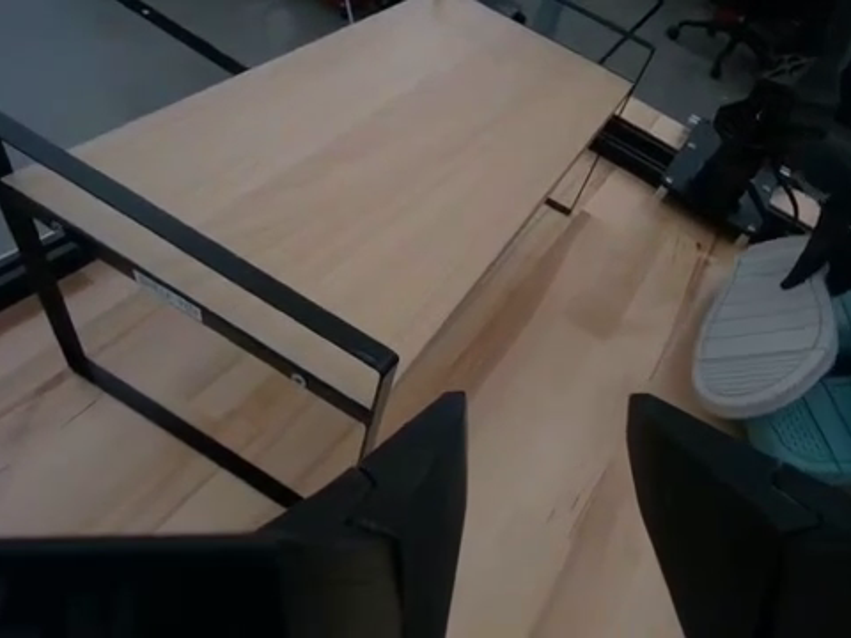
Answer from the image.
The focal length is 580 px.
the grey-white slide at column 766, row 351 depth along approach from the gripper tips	30.7 cm
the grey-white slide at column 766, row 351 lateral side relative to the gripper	right
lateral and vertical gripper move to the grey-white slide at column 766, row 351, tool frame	right 19.5 cm and down 11.3 cm
